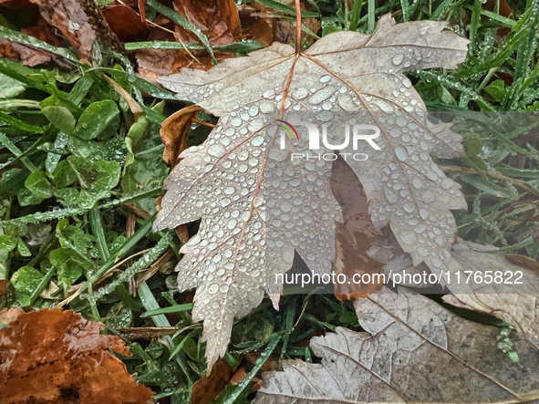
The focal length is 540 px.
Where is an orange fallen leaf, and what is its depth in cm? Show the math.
Pixel: (177, 132)
Edges: (165, 162), (187, 107)
Size in the image = sqrt((187 - 165)^2 + (162 - 107)^2) = 59 px
Actual size ≈ 1.8 cm
Distance = focal length * actual size / size in the image = 540 * 1.8 / 59 = 16.5 cm
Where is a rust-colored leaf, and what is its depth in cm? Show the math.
Pixel: (353, 235)
Edges: (340, 159), (358, 295)
Size in the image = sqrt((358 - 340)^2 + (295 - 159)^2) = 137 px
Actual size ≈ 4.1 cm
Distance = focal length * actual size / size in the image = 540 * 4.1 / 137 = 16.2 cm
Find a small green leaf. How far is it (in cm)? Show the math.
Pixel: (96, 119)
Edges: (77, 136), (115, 102)
Size in the image = sqrt((115 - 77)^2 + (136 - 102)^2) = 51 px
Actual size ≈ 1.6 cm
Distance = focal length * actual size / size in the image = 540 * 1.6 / 51 = 16.9 cm
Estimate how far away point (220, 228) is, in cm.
15.0
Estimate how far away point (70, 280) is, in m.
0.173
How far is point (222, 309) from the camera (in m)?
0.147
